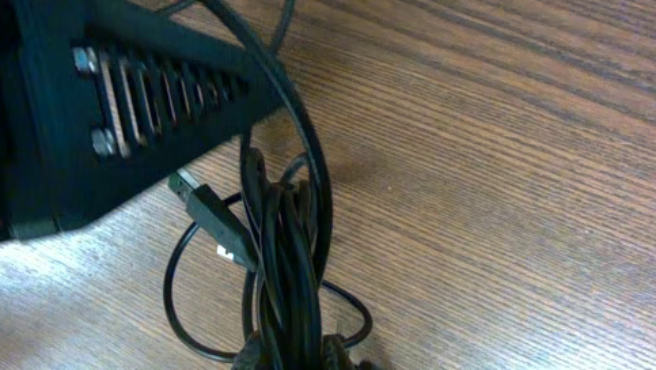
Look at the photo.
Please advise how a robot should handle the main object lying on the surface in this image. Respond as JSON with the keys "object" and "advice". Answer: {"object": "bundle of black cable", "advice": "Grasp the gathered strands together with gentle pressure, avoid pulling on the connector, and lift slowly so that the loose loops do not snag."}
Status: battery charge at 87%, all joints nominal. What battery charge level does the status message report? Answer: 87%
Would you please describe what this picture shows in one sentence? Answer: The picture shows a bundle of black cable with a connector on a wood-grain surface, with a slotted black part, apparently of the gripper, at the upper left.
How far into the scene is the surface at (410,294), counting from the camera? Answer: 19.2 centimetres from the camera.
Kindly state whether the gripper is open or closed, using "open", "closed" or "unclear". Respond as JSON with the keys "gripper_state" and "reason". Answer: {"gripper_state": "unclear", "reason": "Only one slotted black part, which appears to belong to the gripper, is clearly visible, so its opening cannot be judged."}
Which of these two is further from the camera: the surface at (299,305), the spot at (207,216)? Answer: The spot at (207,216) sits farther back.
